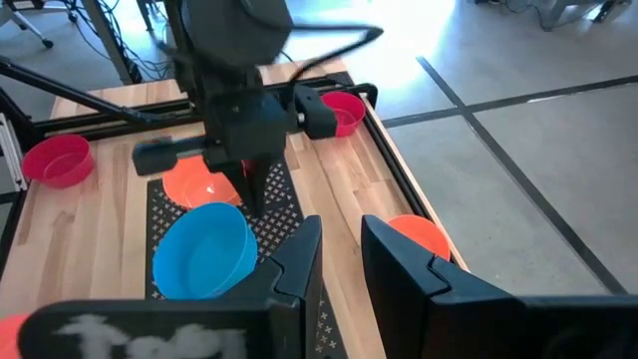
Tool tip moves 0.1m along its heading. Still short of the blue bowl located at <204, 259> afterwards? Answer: Yes.
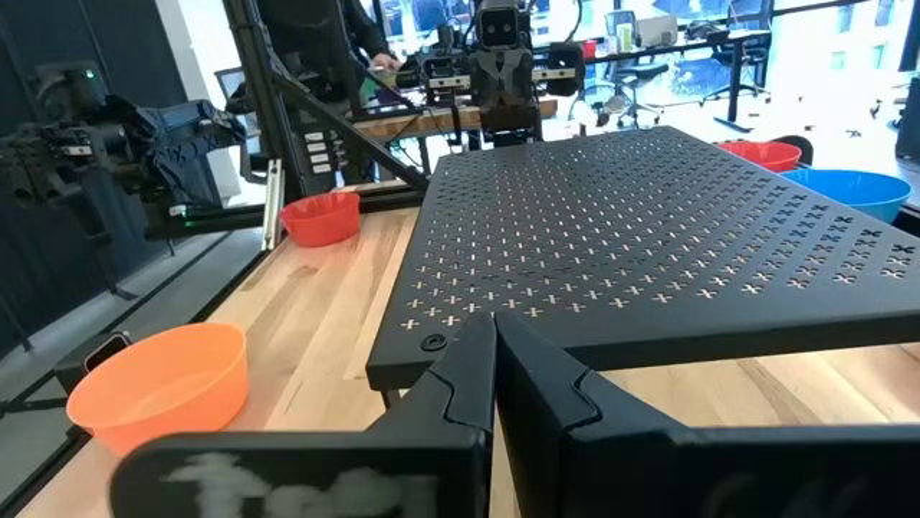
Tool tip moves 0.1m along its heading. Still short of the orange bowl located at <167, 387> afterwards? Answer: Yes.
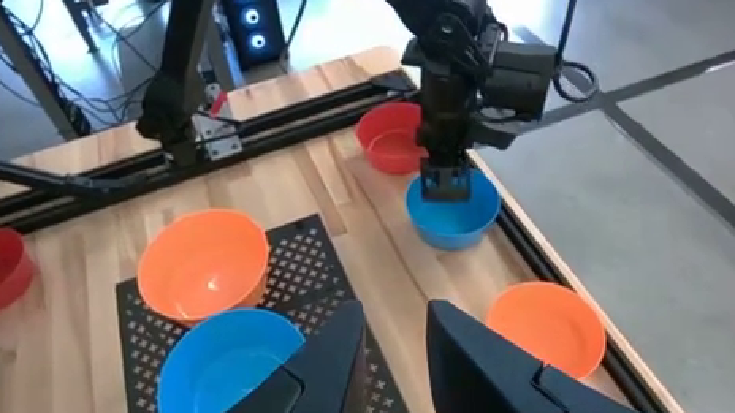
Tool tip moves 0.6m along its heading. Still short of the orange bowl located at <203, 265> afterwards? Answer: No.
